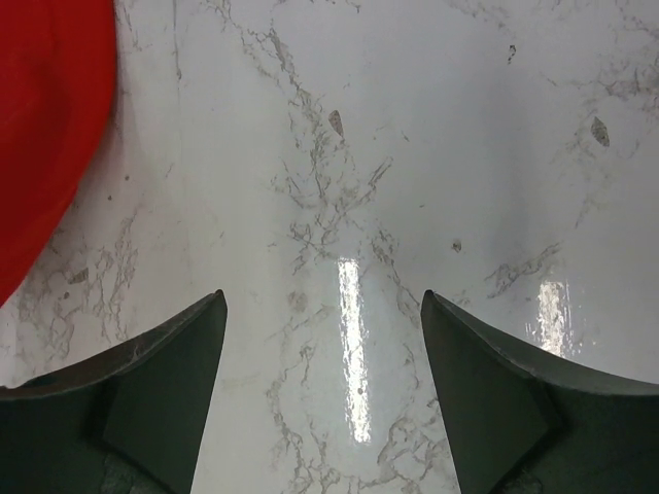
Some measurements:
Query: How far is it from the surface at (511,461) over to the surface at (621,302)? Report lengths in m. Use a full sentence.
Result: The actual distance between the surface at (511,461) and the surface at (621,302) is close to 0.139 m.
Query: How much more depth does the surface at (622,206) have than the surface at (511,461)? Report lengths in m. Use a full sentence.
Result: In this image, the surface at (622,206) is behind the surface at (511,461) by roughly 0.098 m.
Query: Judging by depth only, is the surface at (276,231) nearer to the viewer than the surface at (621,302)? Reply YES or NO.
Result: NO
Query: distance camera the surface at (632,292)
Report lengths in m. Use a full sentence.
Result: The estimated depth of the surface at (632,292) from the camera is 0.176 m.
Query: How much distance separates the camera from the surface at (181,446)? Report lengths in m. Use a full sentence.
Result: Relative to the camera, the surface at (181,446) sits at a depth of 0.104 m.
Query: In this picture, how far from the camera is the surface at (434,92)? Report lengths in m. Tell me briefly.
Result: The surface at (434,92) is at a depth of 0.206 m.
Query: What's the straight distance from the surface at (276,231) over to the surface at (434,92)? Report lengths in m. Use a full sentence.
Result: Going straight from the surface at (276,231) to the surface at (434,92) covers 0.117 m.
